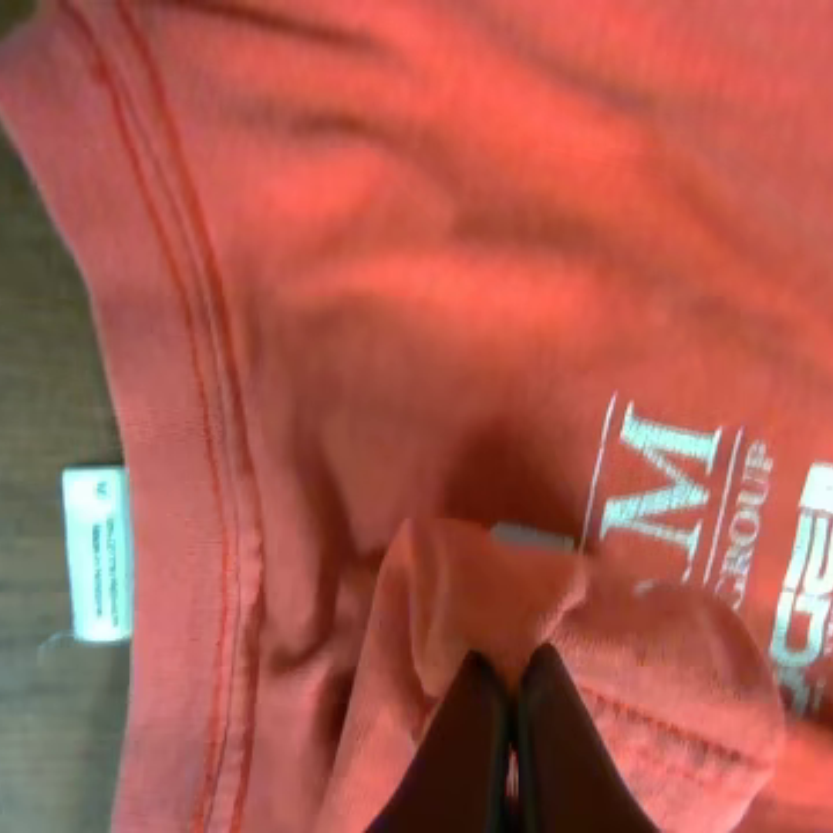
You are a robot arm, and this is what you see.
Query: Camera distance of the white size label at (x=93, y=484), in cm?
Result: 14.7
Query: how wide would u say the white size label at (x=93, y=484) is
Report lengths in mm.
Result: 12
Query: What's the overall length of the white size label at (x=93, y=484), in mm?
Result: 35
